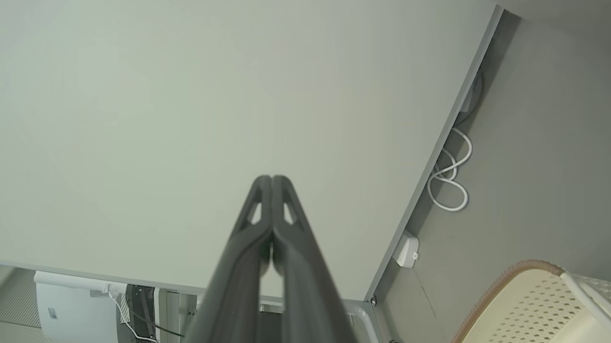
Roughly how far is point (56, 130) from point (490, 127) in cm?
96.3

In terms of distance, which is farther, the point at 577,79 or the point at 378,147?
the point at 378,147

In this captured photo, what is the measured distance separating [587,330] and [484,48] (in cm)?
54.4

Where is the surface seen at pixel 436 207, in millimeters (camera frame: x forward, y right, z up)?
(832, 338, -95)

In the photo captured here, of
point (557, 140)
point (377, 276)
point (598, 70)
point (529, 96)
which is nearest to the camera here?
point (598, 70)

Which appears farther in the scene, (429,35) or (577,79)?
(429,35)

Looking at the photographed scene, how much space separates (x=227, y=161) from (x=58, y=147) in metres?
0.40

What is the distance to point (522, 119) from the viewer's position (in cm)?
61.2

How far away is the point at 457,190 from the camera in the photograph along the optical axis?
0.76m

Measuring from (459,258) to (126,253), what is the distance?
2.855 feet

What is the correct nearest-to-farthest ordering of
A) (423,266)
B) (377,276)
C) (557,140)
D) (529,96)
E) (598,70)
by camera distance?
(598,70) → (557,140) → (529,96) → (423,266) → (377,276)

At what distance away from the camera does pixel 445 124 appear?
75.0cm

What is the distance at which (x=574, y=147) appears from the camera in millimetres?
513

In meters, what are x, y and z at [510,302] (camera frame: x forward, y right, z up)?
(0.467, 0.299, -0.193)

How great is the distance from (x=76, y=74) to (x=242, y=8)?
1.221 feet

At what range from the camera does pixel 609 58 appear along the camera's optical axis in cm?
47.1

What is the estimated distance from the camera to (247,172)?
74.1 centimetres

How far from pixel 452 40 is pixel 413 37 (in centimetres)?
8.4

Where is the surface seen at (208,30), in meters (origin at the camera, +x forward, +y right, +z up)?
(0.579, -0.192, 0.278)

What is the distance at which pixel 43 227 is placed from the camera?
2.452 feet

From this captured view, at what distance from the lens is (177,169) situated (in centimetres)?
71.6

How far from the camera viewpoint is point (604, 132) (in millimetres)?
470

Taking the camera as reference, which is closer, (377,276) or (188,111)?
(188,111)
